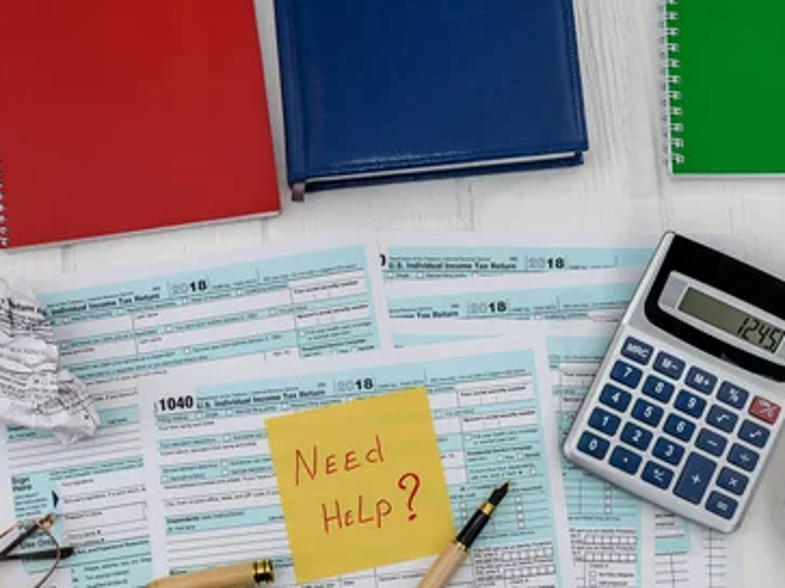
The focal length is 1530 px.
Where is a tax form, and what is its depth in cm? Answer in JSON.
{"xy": [111, 506], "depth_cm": 75.0}
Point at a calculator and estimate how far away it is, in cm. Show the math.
Pixel: (699, 383)
Edge pixels: (639, 496), (760, 271)
Size in pixels = √((760 − 639)² + (496 − 271)²) = 255 px
Real size ≈ 12.3 cm
Depth = focal length × real size / size in pixels = 1530 × 12.3 / 255 = 73.8 cm
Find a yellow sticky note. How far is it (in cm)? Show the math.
Pixel: (362, 483)
Edge pixels: (323, 578), (396, 392)
Size in pixels = √((396 − 323)² + (578 − 392)²) = 200 px
Real size ≈ 9.8 cm
Depth = focal length × real size / size in pixels = 1530 × 9.8 / 200 = 75.0 cm
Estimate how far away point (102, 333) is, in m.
0.756
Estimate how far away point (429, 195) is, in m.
0.767
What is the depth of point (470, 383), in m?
0.758
